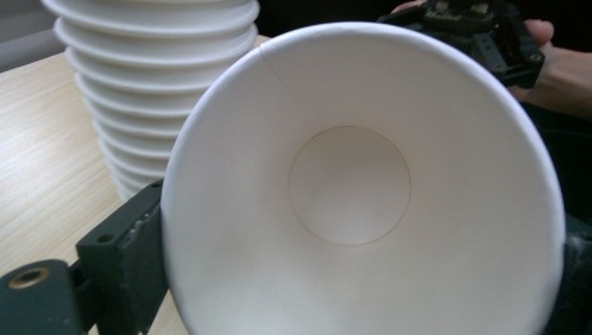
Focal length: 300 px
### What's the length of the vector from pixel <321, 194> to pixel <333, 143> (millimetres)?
roughly 17 mm

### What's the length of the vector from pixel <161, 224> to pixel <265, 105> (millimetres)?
roughly 37 mm

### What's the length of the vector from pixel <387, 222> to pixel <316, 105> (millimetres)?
roughly 43 mm

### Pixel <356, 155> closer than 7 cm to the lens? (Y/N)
N

